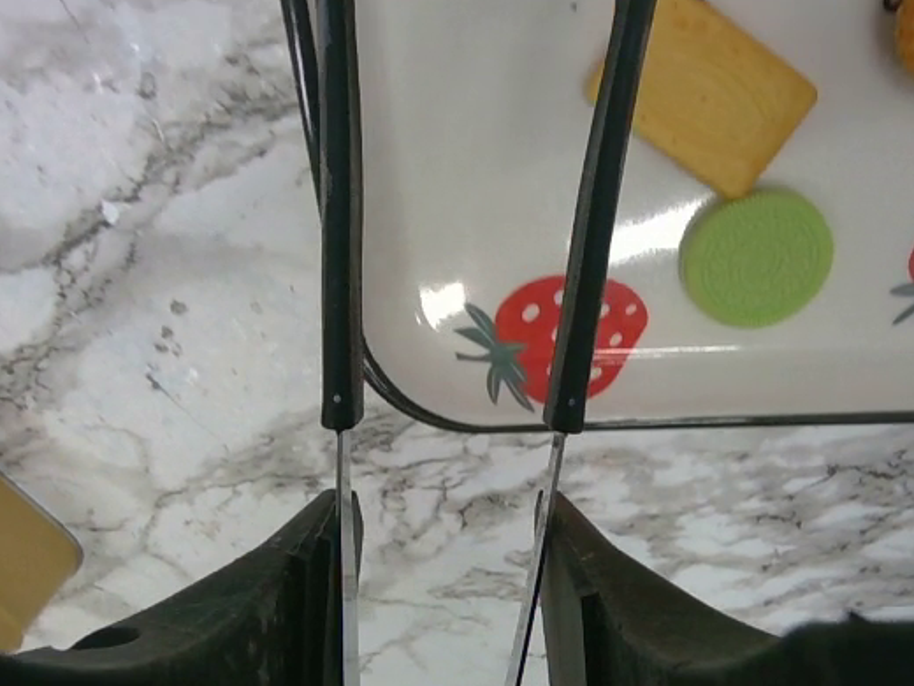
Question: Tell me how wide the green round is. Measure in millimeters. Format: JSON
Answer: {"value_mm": 45}

